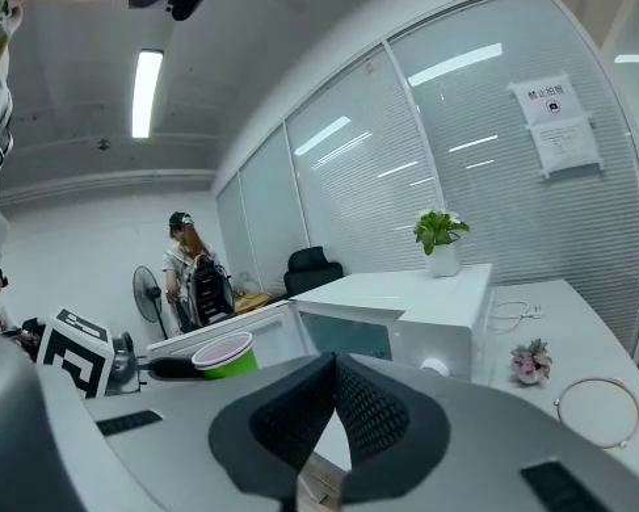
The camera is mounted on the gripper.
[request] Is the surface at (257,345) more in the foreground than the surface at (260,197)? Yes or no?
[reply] Yes.
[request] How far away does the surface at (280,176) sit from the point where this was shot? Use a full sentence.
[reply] The surface at (280,176) is at a depth of 1.89 m.
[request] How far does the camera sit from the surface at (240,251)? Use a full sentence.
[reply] Seen from the camera, the surface at (240,251) lies at a depth of 2.85 m.
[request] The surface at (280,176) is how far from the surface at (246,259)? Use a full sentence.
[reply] The vector from the surface at (246,259) to the surface at (280,176) has a length of 1.39 m.
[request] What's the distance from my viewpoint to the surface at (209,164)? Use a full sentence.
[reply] The camera sees the surface at (209,164) at a depth of 3.17 m.
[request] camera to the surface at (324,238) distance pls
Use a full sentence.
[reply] The surface at (324,238) sits 1.64 m from the camera.
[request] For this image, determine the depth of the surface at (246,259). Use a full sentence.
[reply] From the lens, the surface at (246,259) is about 2.78 m away.
